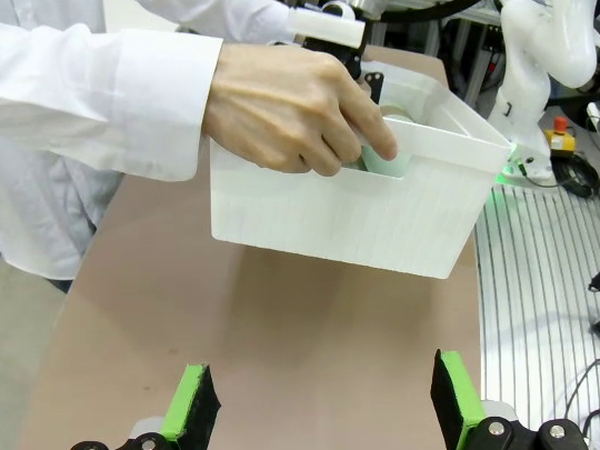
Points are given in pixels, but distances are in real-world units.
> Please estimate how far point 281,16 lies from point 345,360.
Roughly 475 mm in a straight line.
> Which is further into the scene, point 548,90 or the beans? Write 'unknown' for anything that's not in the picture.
unknown
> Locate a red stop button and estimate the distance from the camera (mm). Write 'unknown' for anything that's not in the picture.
559,125, 917 mm
